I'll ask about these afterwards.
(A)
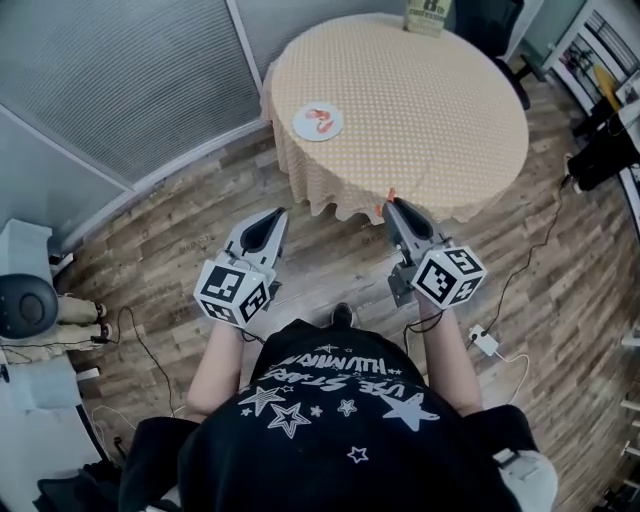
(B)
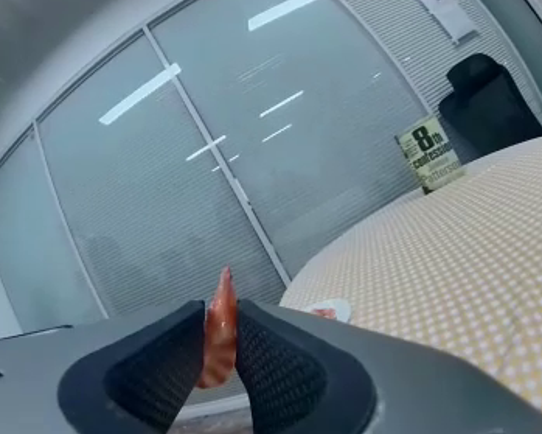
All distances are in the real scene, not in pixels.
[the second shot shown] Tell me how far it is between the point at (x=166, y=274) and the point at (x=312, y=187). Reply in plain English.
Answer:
That's roughly 35.0 inches.
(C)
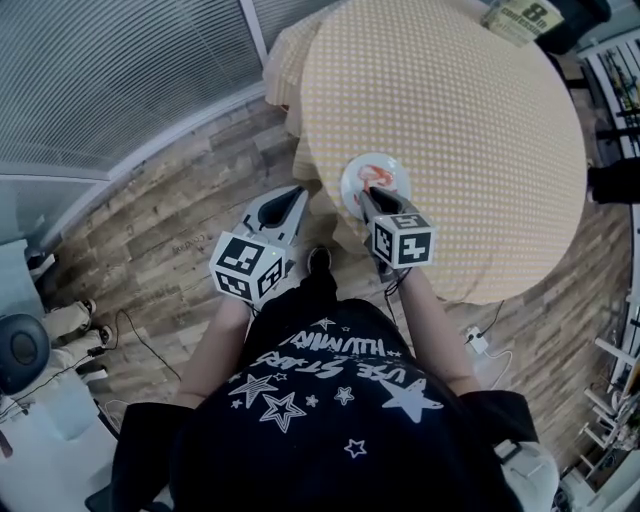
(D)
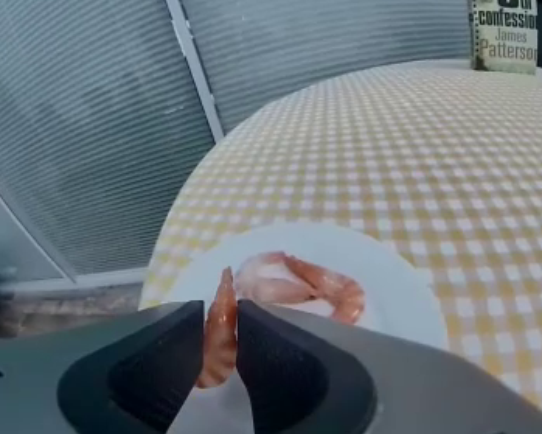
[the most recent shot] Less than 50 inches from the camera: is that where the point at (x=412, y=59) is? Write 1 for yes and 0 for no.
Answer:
1
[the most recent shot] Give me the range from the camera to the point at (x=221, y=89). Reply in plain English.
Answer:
I'd estimate 24.5 inches.
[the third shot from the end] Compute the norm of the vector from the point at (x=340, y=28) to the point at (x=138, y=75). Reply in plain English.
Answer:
Close to 47.9 inches.
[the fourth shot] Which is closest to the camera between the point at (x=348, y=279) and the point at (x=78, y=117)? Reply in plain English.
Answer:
The point at (x=348, y=279) sits closer.
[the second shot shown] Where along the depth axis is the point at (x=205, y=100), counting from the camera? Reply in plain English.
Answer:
Looks like 43.9 inches.
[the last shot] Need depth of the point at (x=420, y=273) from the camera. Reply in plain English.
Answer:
Estimated at 5.3 inches.
